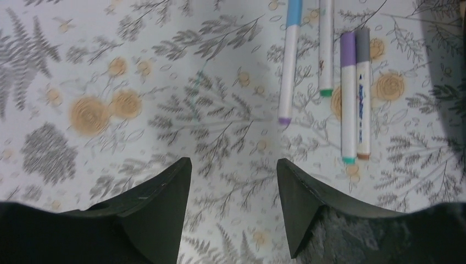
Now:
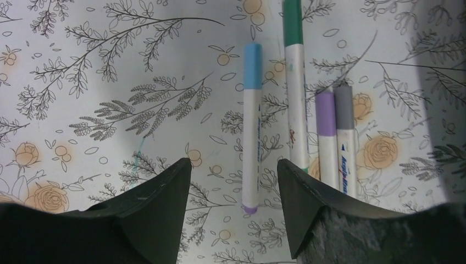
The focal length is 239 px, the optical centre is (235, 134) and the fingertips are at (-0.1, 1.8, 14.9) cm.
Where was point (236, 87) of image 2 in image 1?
[280, 26]
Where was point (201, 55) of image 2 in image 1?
[257, 1]
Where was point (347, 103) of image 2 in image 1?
[365, 42]
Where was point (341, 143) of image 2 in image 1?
[359, 73]
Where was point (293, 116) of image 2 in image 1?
[323, 49]
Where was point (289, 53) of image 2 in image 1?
[323, 1]
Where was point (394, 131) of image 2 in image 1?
[401, 70]
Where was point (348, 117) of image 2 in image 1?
[366, 53]
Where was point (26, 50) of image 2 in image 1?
out of view
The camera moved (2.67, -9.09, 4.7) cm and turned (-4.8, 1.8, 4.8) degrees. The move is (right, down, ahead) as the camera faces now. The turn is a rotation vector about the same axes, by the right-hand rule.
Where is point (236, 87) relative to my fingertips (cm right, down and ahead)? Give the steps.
In image 1: (280, 26)
Lens distortion: small
Without the rotation = (280, 26) rotated by (4.8, -1.8, -4.8) degrees = (264, -2)
Disparity in y = -2 - 87 = -89 px
Pixels from centre = -2 - 134 = -136 px
Depth = (focal length * move down - pixels from centre * move ahead) / disparity = (239 * (-9.09) - (-136) * 4.7) / (-89) = (-2172.51 - (-639.2)) / (-89) = -1533.31 / (-89) = 17.2 cm
Right of the camera = (x - centre x) * depth / focal length = (236 - 235) * 17.2 / 239 = 0.1 cm
Down from the camera = (y - centre y) * depth / focal length = (87 - 134) * 17.2 / 239 = -3.4 cm
Offset = (right, down, depth) - fingertips = (0.1, -3.4, 17.2) - (-0.1, 1.8, 14.9) = (0.2, -5.2, 2.3) cm
Between the fingers? no
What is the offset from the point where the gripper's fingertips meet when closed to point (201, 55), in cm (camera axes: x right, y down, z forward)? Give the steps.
In image 1: (257, 1)
Lens distortion: small
Without the rotation = (257, 1) rotated by (4.8, -1.8, -4.8) degrees = (238, -27)
Disparity in y = -27 - 55 = -82 px
Pixels from centre = -27 - 134 = -161 px
Depth = (focal length * move down - pixels from centre * move ahead) / disparity = (239 * (-9.09) - (-161) * 4.7) / (-82) = (-2172.51 - (-756.7)) / (-82) = -1415.81 / (-82) = 17.3 cm
Right of the camera = (x - centre x) * depth / focal length = (201 - 235) * 17.3 / 239 = -2.5 cm
Down from the camera = (y - centre y) * depth / focal length = (55 - 134) * 17.3 / 239 = -5.7 cm
Offset = (right, down, depth) - fingertips = (-2.5, -5.7, 17.3) - (-0.1, 1.8, 14.9) = (-2.4, -7.5, 2.4) cm
Between the fingers? no
